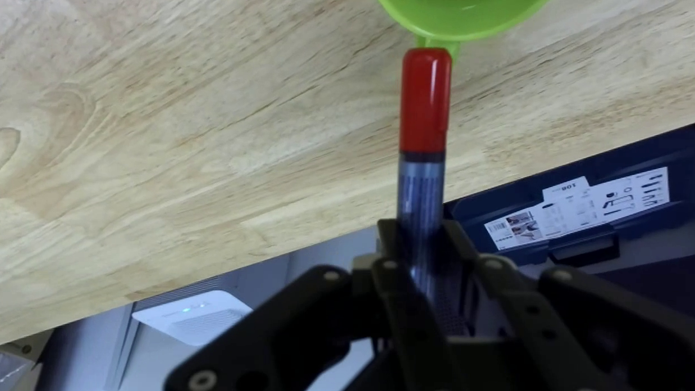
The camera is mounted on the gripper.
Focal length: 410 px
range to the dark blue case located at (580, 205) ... 0.720m
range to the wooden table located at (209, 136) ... 0.364m
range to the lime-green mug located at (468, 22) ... 0.186m
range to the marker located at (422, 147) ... 0.151m
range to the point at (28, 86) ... 0.335m
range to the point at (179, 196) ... 0.425m
